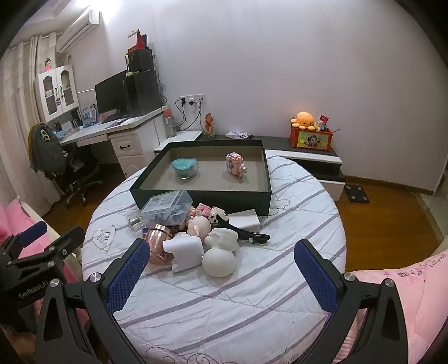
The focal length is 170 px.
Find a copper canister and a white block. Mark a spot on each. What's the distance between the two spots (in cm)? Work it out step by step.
Copper canister: pixel (158, 243), depth: about 23.9 cm
White block: pixel (185, 251), depth: about 22.5 cm
Difference across the image: about 4.4 cm
Depth difference = 23.9 - 22.5 = 1.4 cm
Distance = sqrt(difference across the image^2 + depth difference^2) = sqrt(4.4^2 + 1.4^2) = 4.6 cm
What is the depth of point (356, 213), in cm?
111.5
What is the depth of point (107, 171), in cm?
202.4
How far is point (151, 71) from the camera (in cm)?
110.0
